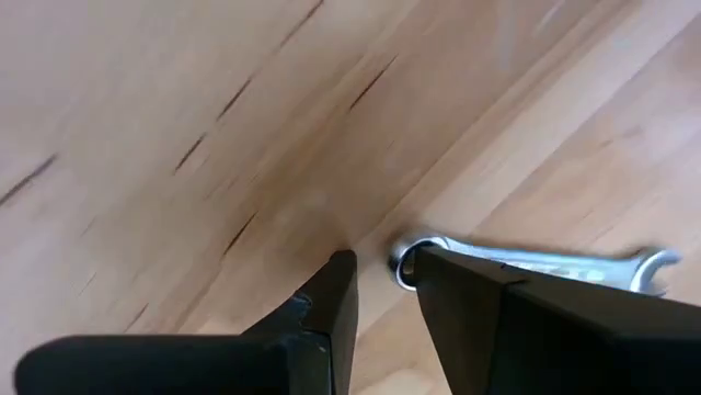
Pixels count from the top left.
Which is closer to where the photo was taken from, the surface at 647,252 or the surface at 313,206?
The surface at 313,206

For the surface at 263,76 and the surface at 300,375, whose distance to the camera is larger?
The surface at 263,76

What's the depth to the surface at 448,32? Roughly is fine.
9 centimeters

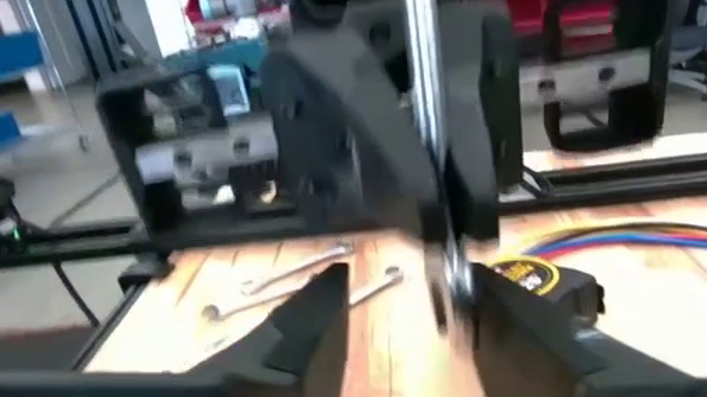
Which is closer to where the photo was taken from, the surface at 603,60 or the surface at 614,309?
The surface at 603,60

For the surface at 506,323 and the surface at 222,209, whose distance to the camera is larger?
The surface at 222,209

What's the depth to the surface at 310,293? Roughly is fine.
9 centimeters

